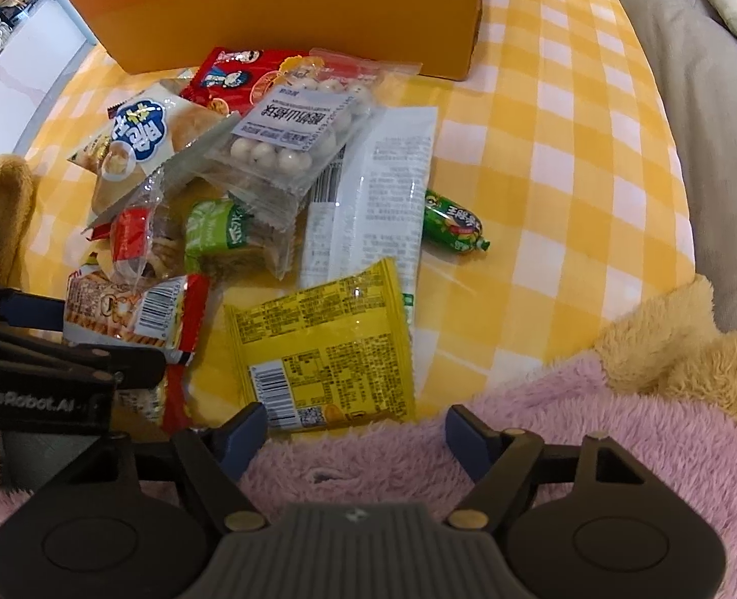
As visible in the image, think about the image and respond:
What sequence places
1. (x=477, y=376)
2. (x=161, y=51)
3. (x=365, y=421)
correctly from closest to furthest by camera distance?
(x=365, y=421), (x=477, y=376), (x=161, y=51)

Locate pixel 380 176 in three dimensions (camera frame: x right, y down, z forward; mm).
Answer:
(6, -57, 170)

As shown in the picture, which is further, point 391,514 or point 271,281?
point 271,281

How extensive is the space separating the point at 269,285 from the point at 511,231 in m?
0.128

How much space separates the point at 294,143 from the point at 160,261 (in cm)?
8.4

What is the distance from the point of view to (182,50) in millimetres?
221

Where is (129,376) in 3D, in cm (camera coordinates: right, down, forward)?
(-9.9, 3.1, 13.3)

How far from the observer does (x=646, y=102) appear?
0.212 m

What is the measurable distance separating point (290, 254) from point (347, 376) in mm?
63

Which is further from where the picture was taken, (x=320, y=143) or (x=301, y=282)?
(x=301, y=282)

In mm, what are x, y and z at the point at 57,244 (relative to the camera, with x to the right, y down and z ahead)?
(-229, -45, 210)

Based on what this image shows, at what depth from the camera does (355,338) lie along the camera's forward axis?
155 millimetres

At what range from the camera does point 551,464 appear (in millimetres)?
79

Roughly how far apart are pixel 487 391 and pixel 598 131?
7.42 inches

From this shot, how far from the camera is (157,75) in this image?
24.4 centimetres

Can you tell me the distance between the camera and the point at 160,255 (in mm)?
163

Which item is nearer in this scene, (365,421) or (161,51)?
(365,421)

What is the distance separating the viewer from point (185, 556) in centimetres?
4.2

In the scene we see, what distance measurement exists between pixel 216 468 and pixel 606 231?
0.723 feet

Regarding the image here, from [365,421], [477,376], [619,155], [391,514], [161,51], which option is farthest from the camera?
[161,51]

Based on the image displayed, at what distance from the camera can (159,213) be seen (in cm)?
16.3

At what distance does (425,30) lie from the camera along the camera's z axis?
0.600 feet

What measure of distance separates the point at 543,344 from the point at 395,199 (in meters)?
0.101
